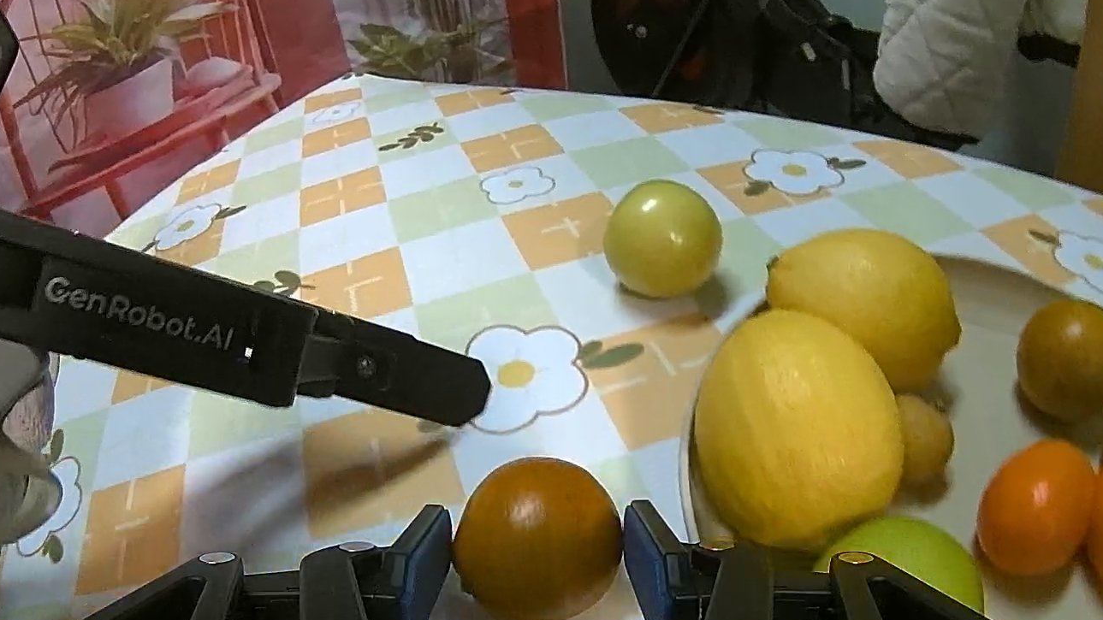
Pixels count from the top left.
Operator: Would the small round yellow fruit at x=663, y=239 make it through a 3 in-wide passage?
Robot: Yep.
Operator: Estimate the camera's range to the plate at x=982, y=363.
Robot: 19.4 cm.
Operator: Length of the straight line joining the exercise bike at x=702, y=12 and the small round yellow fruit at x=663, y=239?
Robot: 100.2 cm.
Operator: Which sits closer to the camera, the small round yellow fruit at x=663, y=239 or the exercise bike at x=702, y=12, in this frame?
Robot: The small round yellow fruit.
